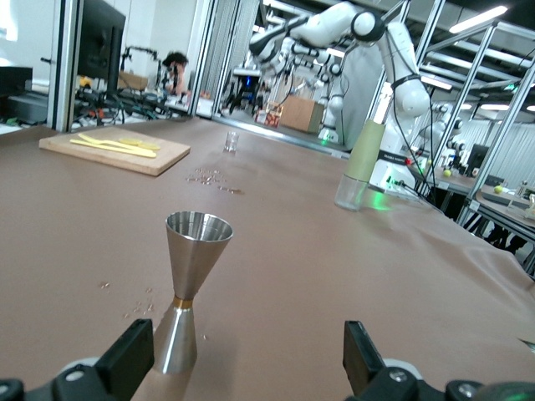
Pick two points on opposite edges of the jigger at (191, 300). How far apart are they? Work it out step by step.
True size ≈ 12.5 cm
Opposite edges: (184, 371), (201, 212)
Size in the image = √((201 − 184)² + (371 − 212)²) = 160 px
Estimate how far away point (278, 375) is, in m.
0.27
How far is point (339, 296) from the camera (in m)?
0.42
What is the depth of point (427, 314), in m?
0.43
